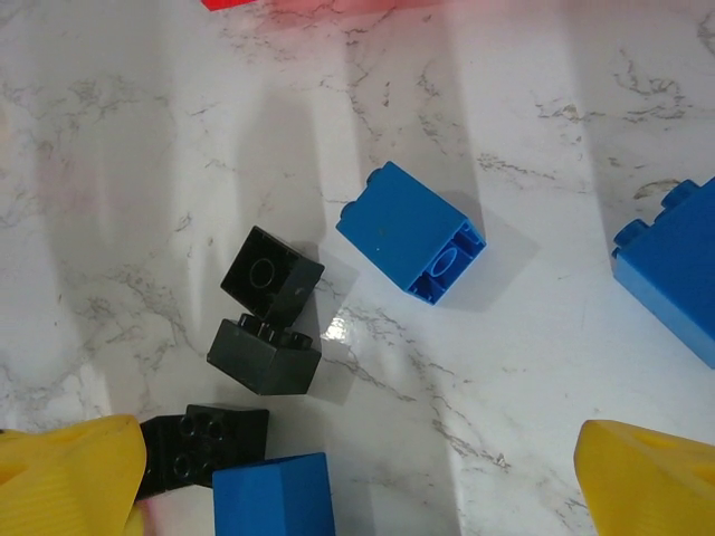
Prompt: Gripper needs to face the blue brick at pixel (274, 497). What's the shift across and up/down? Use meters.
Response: 0.029 m to the left, 0.061 m down

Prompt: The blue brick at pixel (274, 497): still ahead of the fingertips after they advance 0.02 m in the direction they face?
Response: yes

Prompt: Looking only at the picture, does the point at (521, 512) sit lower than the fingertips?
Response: yes

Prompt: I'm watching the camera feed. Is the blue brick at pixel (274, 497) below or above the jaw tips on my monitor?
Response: below

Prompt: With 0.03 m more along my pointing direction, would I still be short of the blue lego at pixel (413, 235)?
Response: yes

